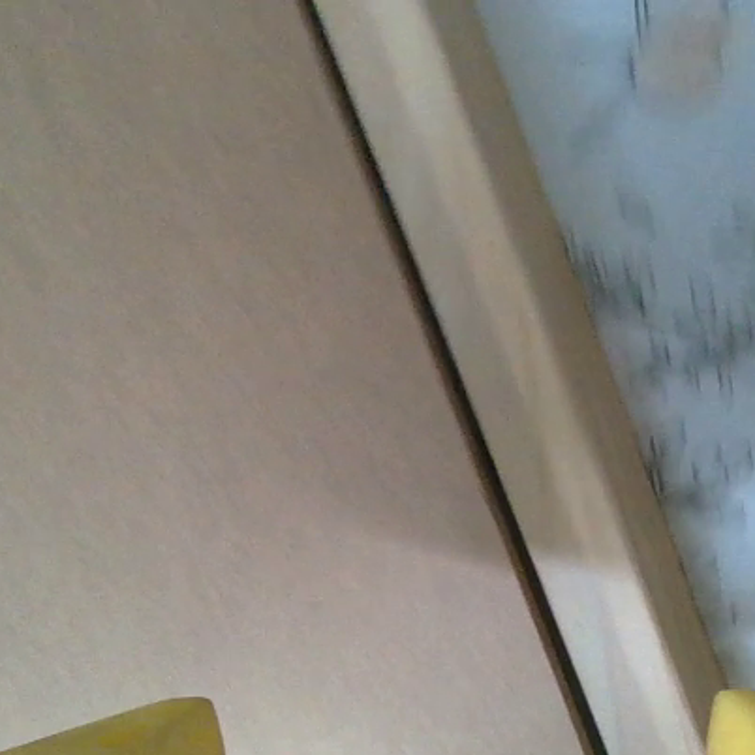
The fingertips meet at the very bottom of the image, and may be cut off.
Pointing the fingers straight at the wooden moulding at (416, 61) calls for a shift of 1 centimeter to the left and 8 centimeters up.
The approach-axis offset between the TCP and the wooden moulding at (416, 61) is 5 centimeters.
